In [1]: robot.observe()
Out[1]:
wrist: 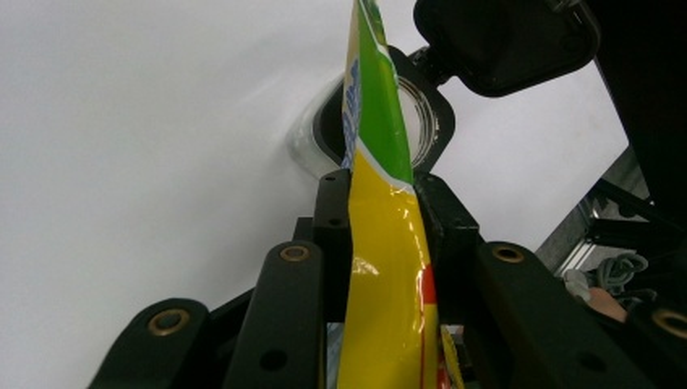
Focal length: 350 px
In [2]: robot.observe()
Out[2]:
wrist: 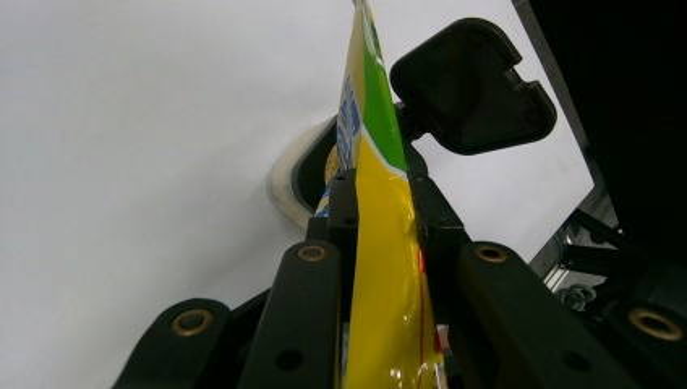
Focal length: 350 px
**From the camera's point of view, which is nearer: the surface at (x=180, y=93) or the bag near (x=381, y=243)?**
the bag near (x=381, y=243)

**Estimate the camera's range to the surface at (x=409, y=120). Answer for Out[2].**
about 22.4 cm

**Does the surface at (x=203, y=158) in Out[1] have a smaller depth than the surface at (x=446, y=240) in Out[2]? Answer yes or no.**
no

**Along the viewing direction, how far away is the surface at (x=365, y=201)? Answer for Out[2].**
about 8.9 cm

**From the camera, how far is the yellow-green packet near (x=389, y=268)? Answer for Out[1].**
about 7.6 cm

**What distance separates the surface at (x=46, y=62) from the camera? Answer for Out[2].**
about 21.1 cm

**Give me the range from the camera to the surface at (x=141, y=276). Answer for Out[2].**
about 23.1 cm

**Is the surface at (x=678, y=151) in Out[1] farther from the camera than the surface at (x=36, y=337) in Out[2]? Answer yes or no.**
yes

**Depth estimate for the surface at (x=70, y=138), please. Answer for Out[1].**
about 21.1 cm

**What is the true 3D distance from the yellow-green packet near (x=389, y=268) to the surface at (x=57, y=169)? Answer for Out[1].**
about 22.7 cm

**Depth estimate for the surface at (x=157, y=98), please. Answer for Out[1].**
about 22.9 cm

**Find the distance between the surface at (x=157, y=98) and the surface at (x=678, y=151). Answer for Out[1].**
about 143.9 cm

